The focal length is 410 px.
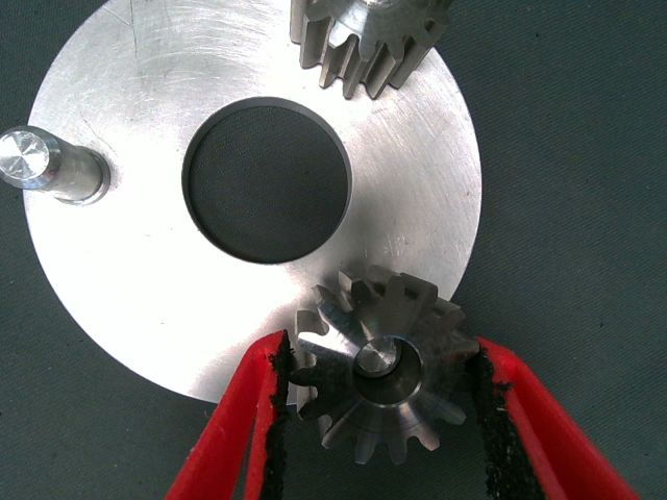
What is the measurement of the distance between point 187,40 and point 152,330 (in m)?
0.084

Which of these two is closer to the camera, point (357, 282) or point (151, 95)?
point (357, 282)

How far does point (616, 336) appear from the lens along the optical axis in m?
0.146

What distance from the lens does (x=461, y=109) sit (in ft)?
0.425

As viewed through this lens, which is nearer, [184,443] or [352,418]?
[352,418]

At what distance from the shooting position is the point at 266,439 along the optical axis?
0.068 m

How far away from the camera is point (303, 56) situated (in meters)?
0.115

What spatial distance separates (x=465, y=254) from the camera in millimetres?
131

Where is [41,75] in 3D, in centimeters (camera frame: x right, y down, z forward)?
(-8.7, -5.2, 11.7)

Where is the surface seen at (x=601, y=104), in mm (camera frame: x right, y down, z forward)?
(95, -54, 145)

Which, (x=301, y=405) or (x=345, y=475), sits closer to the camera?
(x=301, y=405)

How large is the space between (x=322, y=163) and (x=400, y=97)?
0.104 ft

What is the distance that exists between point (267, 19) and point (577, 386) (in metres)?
0.161

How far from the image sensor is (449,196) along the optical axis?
0.426 feet

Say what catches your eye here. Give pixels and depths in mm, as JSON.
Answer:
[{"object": "gear", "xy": [381, 375], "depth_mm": 90}]

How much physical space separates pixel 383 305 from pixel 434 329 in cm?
1.2

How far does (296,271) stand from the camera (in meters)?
0.123

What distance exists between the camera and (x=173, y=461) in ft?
0.405
